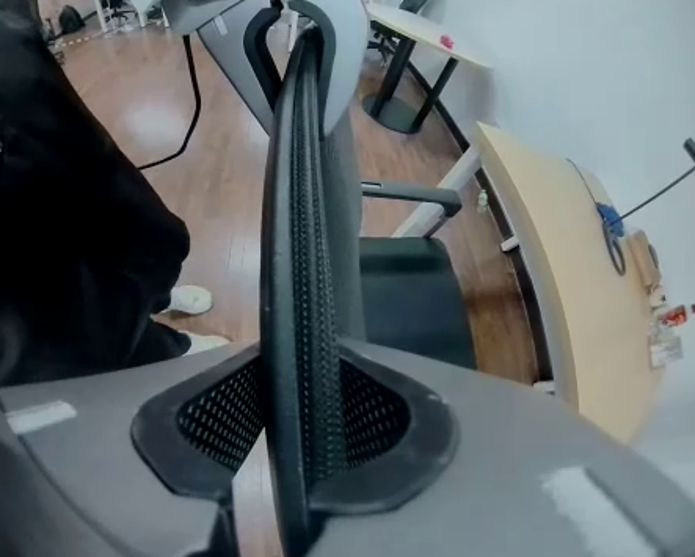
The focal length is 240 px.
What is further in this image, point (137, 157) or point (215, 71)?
point (215, 71)

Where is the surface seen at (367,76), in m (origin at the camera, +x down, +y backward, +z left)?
(-2.103, -1.962, -0.316)

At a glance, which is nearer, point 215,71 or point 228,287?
point 228,287

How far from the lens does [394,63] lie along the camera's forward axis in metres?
1.34

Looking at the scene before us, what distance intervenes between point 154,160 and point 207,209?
535 millimetres

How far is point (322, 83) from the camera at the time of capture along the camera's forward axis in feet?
0.35

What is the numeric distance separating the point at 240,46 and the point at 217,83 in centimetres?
211.1

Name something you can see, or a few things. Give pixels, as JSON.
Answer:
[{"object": "mesh", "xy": [322, 297]}]

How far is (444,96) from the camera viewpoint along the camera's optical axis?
6.309 feet

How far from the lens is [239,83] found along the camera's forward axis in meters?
0.10

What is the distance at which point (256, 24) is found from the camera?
0.245 feet

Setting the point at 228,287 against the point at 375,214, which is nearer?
the point at 228,287

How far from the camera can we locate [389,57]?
2.23 meters

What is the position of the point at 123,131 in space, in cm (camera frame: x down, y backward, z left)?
(-93.8, -94.2, 151.0)

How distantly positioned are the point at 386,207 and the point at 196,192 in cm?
111.5

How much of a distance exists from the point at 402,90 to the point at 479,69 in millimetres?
837

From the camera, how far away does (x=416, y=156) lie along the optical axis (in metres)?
1.67

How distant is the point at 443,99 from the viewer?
1944 mm
